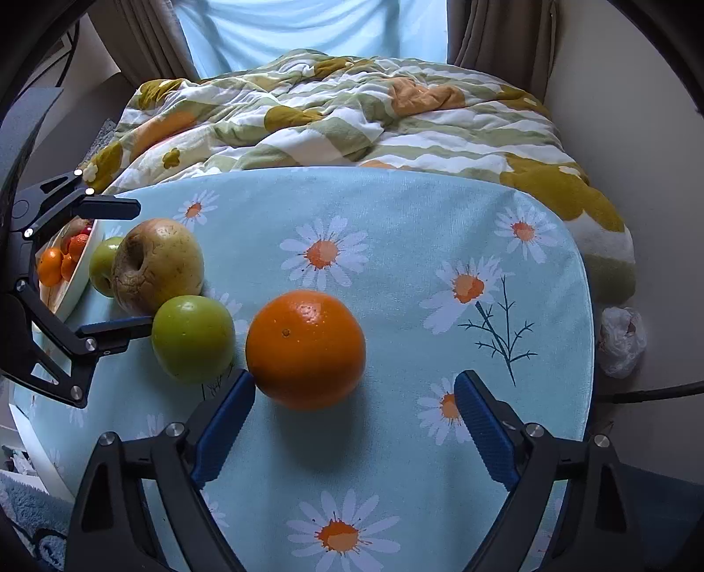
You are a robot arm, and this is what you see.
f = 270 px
How much distance separates the camera from the spot at pixel (471, 236)? (in cm) Roughly is fine. Digits only.
=> 18
Less than 20 centimetres between the lens and the spot at pixel (373, 276)? (yes/no)
=> yes
Distance of the spot at pixel (401, 430) from the lens? (in cm) Roughly is fine. Digits only.
=> 13
Compute the norm of the vector from the spot at pixel (217, 346) to the spot at pixel (395, 418). (in cm) Roughly is fine. Digits only.
=> 10
What's the range from the camera to the spot at pixel (426, 526)? (in cm) Roughly is fine. Digits only.
=> 11
What's the z-distance of the spot at pixel (145, 334) from the camera? (in cm) Roughly is fine. Digits only.
=> 13
camera to the spot at pixel (395, 418) distance pls
(in cm) Roughly is fine. Digits only.
=> 14
